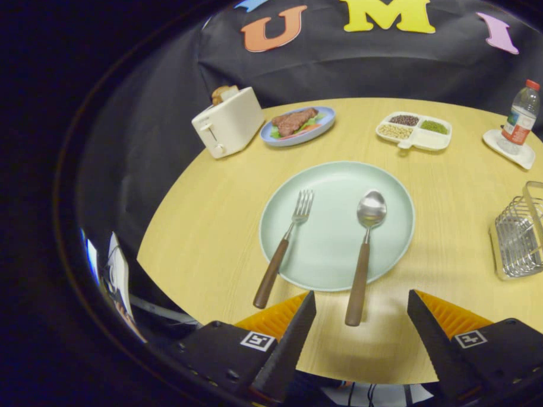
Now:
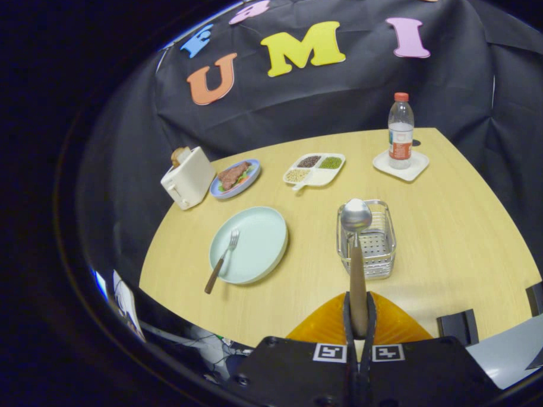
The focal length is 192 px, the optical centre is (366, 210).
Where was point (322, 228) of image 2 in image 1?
[450, 204]
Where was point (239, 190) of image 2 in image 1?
[304, 138]
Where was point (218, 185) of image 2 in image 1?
[271, 130]
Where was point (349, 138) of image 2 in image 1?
[438, 107]
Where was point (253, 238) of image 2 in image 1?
[343, 206]
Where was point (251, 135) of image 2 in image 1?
[312, 87]
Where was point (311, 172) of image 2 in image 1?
[415, 131]
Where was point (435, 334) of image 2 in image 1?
out of view
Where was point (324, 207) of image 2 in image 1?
[444, 177]
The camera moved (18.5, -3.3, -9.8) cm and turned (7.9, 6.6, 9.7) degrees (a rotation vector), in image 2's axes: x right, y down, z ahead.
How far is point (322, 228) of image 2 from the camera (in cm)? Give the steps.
Match in image 1: (450, 204)
Lens distortion: too large to triangulate
Estimated depth: about 38.1 cm
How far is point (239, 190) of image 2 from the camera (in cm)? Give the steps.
Match in image 1: (304, 138)
Lens distortion: too large to triangulate
Estimated depth: about 49.0 cm
